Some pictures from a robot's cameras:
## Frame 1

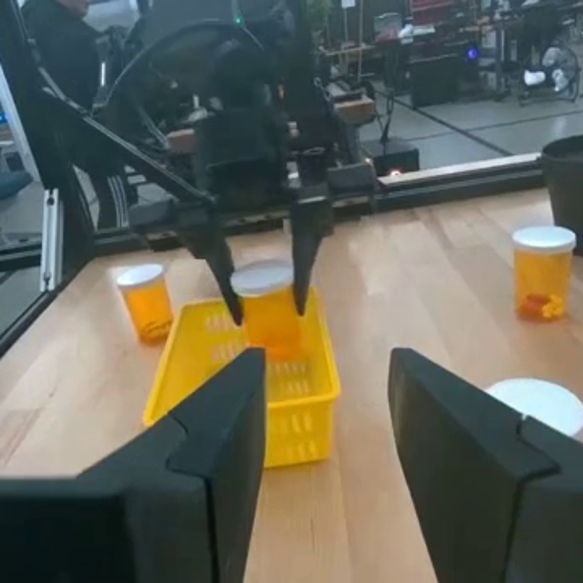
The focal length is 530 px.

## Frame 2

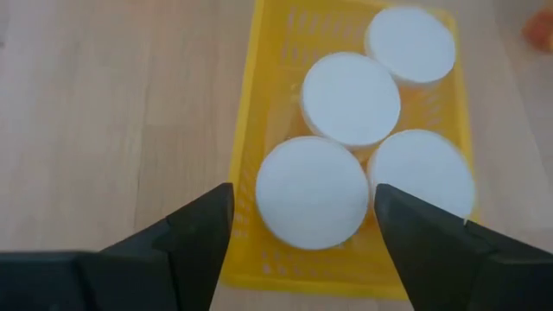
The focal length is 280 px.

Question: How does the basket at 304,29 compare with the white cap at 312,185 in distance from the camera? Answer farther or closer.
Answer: farther

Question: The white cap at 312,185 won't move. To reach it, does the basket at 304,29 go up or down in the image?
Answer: down

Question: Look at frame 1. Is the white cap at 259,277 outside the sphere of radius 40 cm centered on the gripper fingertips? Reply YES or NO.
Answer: NO

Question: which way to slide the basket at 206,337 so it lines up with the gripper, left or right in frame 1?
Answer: right

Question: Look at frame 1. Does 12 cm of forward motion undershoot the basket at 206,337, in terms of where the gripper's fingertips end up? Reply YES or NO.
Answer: YES

